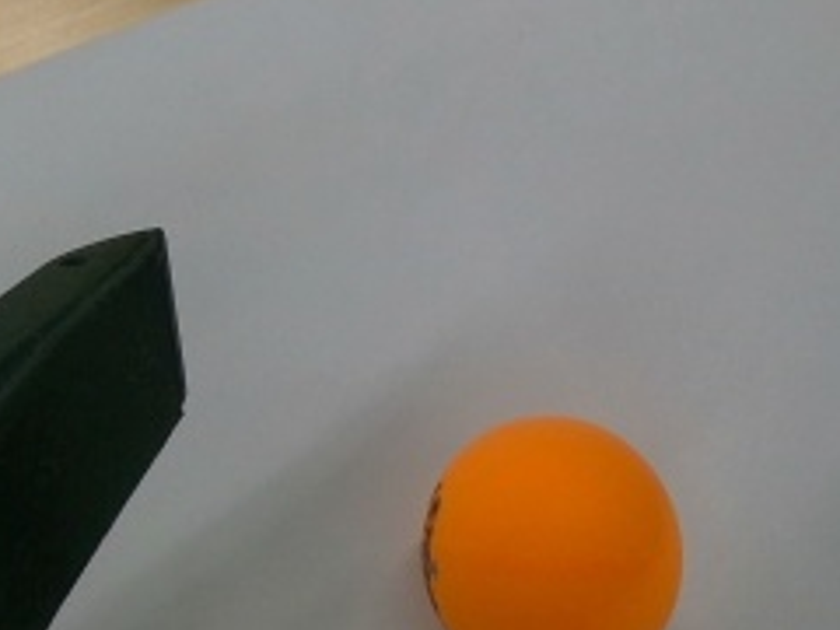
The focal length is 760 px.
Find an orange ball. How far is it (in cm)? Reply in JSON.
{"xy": [551, 544], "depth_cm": 10.5}
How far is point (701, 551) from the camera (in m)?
0.142
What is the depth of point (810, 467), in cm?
15.6
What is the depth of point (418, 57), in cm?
21.3
